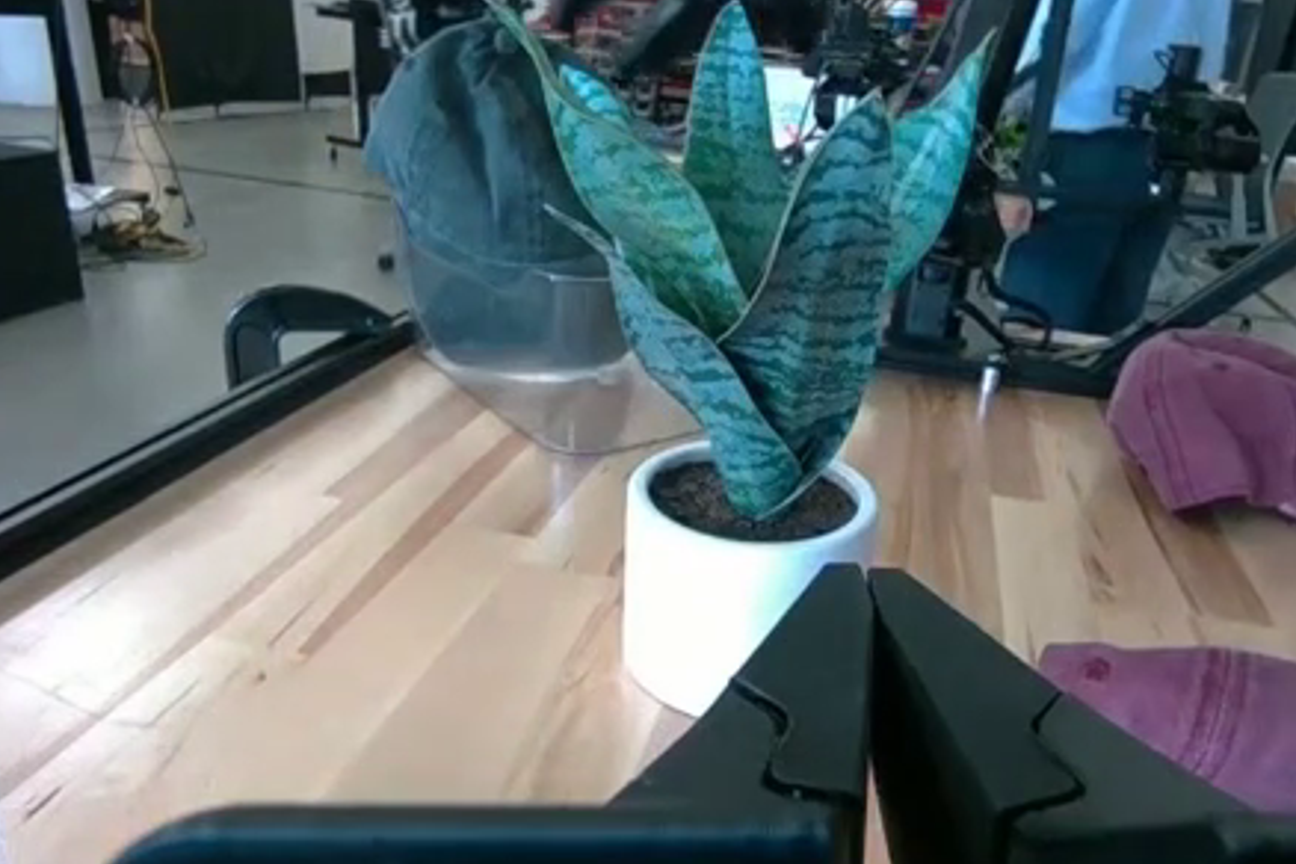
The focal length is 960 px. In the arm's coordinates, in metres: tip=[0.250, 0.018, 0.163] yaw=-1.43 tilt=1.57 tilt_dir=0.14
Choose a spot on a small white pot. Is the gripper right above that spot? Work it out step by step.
Small white pot: at (744, 563)
Going straight down, the gripper lands: below the picture
Error right in the picture ≈ -0.018 m
Error up in the picture ≈ 0.205 m
Picture right, in the arm's axes = (cos(yaw), sin(yaw)) = (cos(-1.43), sin(-1.43)) = (0.140, -0.990)
Picture up, in the arm's axes = (-sin(yaw), cos(yaw)) = (0.990, 0.140)
Move = error right × picture right + error up × picture up = -0.018 × (0.140, -0.990) + 0.205 × (0.990, 0.140) = (0.200, 0.047) m
Target = tip + move = (0.250, 0.018) + (0.200, 0.047) = (0.450, 0.065) m
Length of the move = √(0.200² + 0.047²) = 0.205 m
Lined up (within 0.02 m)? 0.205 ≥ 0.02, so no
